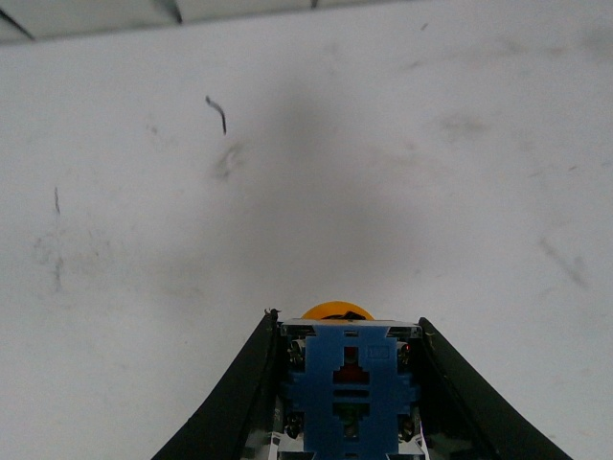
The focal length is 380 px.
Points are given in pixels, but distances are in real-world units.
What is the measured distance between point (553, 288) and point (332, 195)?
0.156 m

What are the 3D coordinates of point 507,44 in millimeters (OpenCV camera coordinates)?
(162, -154, 305)

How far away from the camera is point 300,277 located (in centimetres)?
24.6

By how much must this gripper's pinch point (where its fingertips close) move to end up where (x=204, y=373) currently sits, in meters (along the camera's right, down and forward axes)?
(-0.070, 0.061, 0.126)

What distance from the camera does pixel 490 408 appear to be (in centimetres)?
6.8

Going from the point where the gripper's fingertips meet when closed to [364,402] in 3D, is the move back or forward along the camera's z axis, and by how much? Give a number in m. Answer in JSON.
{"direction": "back", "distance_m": 0.019}

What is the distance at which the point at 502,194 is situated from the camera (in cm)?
26.6

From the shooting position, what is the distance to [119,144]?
274 mm

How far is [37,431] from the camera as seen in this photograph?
0.218 meters

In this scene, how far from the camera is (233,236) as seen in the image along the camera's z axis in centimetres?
25.4

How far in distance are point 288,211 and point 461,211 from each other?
4.65 inches

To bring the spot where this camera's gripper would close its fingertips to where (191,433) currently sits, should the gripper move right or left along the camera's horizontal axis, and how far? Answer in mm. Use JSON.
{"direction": "left", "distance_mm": 28}

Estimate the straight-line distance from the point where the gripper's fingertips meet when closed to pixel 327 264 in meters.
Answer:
0.147

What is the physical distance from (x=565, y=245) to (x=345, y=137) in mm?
167

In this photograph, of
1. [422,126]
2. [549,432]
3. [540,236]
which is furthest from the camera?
[422,126]

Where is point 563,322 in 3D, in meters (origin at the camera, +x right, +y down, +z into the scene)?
(0.163, 0.055, 0.240)

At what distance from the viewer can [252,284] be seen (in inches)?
9.61

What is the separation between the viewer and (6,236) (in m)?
0.252

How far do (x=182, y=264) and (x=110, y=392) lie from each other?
85 mm

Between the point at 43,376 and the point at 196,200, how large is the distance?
0.140 metres

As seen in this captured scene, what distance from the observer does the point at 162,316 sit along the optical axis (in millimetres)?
237

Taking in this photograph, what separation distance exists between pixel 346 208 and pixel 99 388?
0.189 meters

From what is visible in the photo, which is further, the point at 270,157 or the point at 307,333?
the point at 270,157

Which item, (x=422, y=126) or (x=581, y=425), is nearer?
(x=581, y=425)

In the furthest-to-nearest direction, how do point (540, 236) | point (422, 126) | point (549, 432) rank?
point (422, 126) → point (540, 236) → point (549, 432)

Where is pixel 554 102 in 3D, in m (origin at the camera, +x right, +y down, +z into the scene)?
(0.189, -0.102, 0.289)
